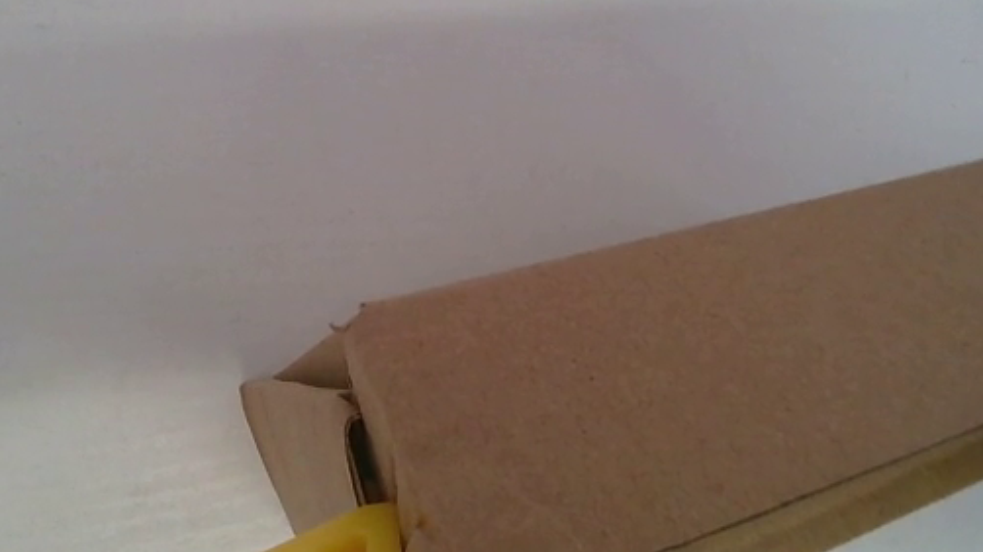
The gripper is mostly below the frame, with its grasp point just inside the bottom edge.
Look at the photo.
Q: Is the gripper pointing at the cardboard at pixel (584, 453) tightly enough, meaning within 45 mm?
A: yep
